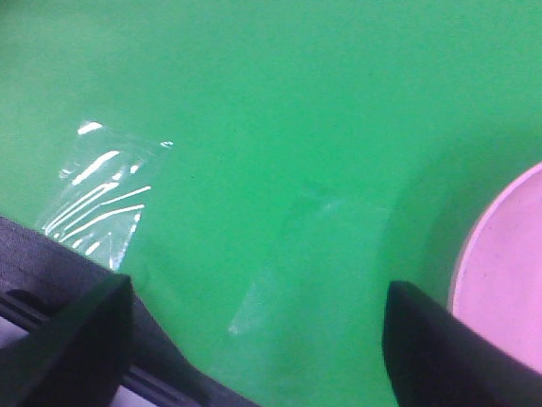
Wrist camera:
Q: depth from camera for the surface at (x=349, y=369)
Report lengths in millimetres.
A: about 277 millimetres
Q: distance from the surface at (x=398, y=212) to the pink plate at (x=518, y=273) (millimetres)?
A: about 75 millimetres
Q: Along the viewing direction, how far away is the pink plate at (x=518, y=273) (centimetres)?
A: about 28.0 centimetres
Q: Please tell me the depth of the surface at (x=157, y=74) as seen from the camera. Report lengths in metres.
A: about 0.311 metres
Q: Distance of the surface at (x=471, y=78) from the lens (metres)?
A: about 0.311 metres
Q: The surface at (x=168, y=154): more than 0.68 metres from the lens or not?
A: no
